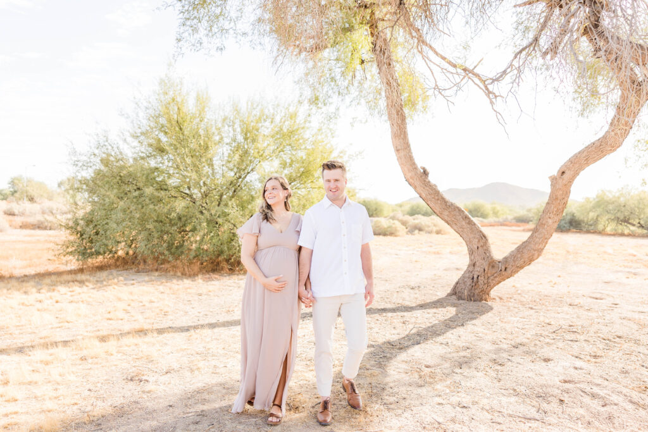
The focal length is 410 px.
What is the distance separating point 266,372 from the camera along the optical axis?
307cm

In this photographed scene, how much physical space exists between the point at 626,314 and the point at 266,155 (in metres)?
8.42

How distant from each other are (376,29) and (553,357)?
5.16 m

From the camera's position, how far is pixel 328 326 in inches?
119

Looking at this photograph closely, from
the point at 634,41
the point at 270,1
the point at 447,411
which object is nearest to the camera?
the point at 447,411

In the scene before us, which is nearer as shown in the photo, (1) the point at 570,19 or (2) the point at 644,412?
(2) the point at 644,412

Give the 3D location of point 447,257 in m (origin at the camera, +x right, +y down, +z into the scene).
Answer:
(3.96, 1.32, 13.09)

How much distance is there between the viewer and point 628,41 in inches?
173

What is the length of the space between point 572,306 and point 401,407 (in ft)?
15.9

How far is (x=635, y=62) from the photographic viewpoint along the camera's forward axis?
4941 mm

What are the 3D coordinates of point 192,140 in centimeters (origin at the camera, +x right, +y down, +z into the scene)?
(-340, -195, 1058)

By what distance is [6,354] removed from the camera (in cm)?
480

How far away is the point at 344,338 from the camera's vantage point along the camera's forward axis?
203 inches

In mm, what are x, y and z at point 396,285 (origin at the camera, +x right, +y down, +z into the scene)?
(1534, 1474, 8648)

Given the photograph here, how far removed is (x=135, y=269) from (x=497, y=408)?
10.5 metres

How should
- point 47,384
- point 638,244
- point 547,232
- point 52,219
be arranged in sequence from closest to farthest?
point 47,384
point 547,232
point 52,219
point 638,244

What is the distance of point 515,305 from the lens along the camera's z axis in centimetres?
688

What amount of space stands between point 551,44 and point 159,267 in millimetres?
10287

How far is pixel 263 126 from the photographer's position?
36.4 ft

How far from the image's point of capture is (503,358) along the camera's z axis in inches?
175

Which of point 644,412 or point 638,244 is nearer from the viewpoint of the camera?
point 644,412

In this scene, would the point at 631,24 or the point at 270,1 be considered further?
the point at 270,1

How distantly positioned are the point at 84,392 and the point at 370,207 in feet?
92.4
